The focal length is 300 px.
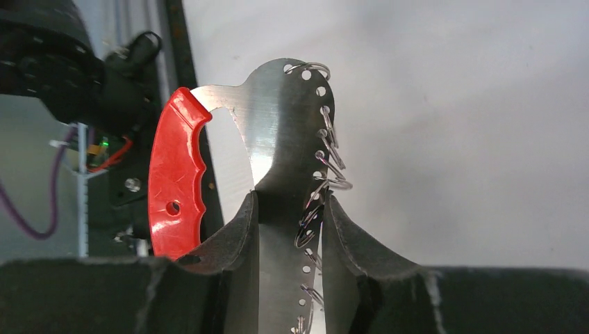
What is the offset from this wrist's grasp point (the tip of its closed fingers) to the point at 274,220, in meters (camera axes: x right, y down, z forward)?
(-0.010, 0.009, -0.005)

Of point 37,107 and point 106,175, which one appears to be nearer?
point 106,175

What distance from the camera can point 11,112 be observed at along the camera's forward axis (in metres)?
0.407

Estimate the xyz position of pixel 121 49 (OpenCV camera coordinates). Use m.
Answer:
(-0.212, -0.141, 0.357)

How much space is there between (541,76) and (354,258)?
252 mm

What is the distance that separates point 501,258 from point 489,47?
16.9cm

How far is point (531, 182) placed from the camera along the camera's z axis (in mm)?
212

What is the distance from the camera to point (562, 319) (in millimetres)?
30

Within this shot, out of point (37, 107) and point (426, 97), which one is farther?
point (37, 107)

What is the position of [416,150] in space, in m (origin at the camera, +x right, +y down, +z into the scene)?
(0.096, -0.013, 0.242)

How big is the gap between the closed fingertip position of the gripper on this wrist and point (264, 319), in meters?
0.066

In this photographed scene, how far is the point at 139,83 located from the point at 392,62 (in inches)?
10.74

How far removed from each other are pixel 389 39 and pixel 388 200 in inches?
5.95

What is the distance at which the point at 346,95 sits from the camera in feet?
0.898

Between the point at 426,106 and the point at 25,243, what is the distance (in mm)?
441

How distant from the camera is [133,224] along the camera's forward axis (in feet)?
0.969

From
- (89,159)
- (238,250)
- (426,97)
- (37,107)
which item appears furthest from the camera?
(37,107)

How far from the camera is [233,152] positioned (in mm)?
293

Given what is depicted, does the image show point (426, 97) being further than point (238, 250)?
Yes

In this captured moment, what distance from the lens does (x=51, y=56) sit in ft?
0.704

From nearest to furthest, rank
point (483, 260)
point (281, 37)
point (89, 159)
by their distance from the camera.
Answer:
1. point (483, 260)
2. point (281, 37)
3. point (89, 159)

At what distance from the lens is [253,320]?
8.6 cm

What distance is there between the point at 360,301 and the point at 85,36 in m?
0.294

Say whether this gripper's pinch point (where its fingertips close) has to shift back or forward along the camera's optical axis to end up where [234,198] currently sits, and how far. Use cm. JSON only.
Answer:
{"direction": "forward", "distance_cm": 12.9}

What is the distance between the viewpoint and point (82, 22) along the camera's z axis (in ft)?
0.817

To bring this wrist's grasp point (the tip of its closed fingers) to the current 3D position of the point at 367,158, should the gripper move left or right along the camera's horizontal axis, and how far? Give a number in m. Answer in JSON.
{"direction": "right", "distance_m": 0.060}

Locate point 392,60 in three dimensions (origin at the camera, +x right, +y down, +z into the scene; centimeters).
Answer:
(8.6, -9.7, 27.0)
